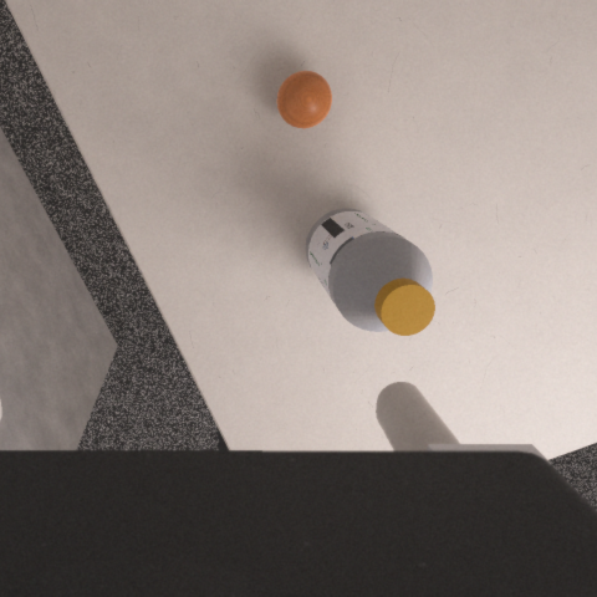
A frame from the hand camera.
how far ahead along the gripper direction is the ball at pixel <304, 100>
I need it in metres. 0.259
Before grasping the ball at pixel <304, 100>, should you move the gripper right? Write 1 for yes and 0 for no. 1
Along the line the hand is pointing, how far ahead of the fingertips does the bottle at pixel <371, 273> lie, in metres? 0.174
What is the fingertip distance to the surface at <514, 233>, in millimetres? 394
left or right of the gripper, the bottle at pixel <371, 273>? right
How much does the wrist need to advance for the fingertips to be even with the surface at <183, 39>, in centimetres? 29.5
